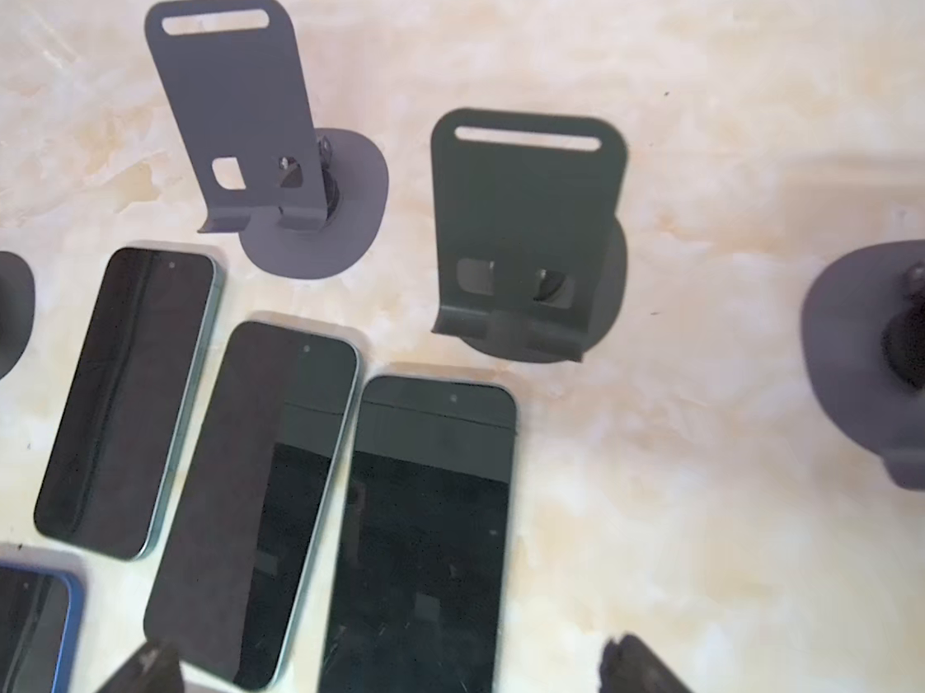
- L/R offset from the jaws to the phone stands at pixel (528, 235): Right: 0.049 m.
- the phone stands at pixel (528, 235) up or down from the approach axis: Up.
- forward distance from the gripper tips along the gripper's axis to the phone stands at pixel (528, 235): 0.116 m.
